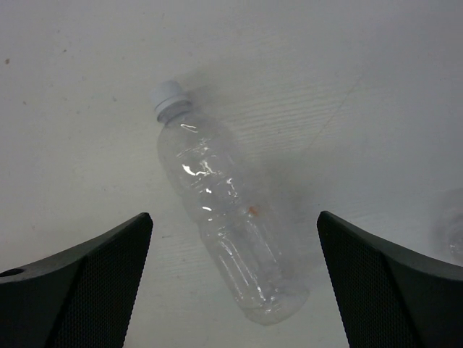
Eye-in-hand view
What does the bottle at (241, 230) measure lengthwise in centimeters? ~25.4 centimetres
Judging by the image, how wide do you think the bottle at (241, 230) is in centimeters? ~7.1 centimetres
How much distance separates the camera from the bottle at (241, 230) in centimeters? ~27.4 centimetres
